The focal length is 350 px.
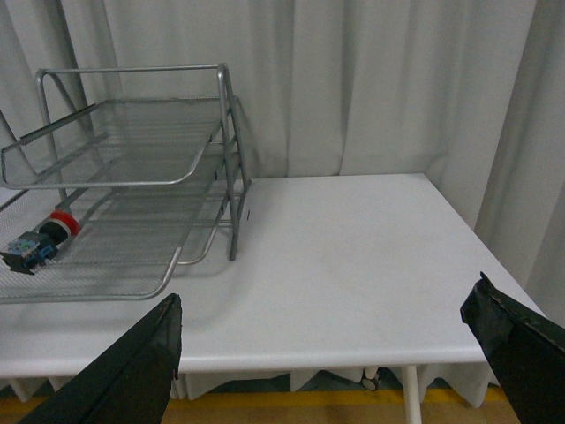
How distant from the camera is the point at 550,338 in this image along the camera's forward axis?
2.88 inches

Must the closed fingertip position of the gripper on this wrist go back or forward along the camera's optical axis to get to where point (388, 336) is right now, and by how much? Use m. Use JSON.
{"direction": "forward", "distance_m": 0.318}

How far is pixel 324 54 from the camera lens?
64.6 centimetres

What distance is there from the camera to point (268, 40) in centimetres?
63.9

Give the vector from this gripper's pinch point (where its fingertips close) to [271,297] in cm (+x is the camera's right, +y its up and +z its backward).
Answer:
(-2.3, -8.8, -38.1)

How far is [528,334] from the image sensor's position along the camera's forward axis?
7.8 centimetres

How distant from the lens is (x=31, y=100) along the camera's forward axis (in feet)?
2.149

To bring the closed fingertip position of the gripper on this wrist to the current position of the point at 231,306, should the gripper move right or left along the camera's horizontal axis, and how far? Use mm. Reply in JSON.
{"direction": "left", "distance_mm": 76}

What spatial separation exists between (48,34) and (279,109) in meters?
0.421

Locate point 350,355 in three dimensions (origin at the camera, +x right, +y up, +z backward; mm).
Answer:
(77, -157, -395)

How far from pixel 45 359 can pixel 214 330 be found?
19.6 cm

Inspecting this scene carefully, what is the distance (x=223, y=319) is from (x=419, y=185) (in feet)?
1.706

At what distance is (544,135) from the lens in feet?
2.215

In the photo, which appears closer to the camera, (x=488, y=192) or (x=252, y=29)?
(x=252, y=29)

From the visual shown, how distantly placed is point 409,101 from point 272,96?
10.83 inches

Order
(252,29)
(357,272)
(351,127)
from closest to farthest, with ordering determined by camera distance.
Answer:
(357,272), (252,29), (351,127)

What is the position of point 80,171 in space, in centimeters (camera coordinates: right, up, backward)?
(-33.1, 7.3, -57.3)

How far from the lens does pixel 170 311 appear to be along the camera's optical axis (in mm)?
90

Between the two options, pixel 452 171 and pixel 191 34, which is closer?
pixel 191 34

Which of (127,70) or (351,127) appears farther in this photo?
(351,127)

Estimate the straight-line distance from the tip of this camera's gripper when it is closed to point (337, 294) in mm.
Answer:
397

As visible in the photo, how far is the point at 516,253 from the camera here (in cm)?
81.3

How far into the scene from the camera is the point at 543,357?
74 millimetres

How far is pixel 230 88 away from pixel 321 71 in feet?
0.590

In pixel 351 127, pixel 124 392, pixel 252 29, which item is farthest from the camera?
pixel 351 127

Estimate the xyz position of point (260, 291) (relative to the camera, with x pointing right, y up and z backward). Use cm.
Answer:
(-3.1, -10.5, -49.0)

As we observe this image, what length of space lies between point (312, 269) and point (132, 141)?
44.3 centimetres
